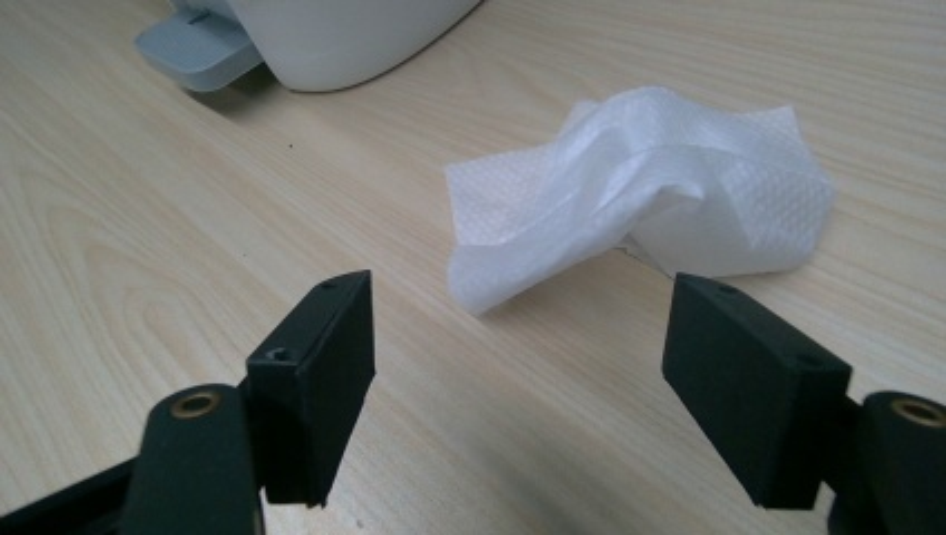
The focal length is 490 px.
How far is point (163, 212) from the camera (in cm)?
21.3
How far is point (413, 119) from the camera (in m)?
0.22
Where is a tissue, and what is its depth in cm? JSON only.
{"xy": [648, 190], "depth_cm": 11.5}
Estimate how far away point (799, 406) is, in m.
0.07
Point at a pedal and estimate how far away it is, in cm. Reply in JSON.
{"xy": [201, 52], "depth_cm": 22.6}
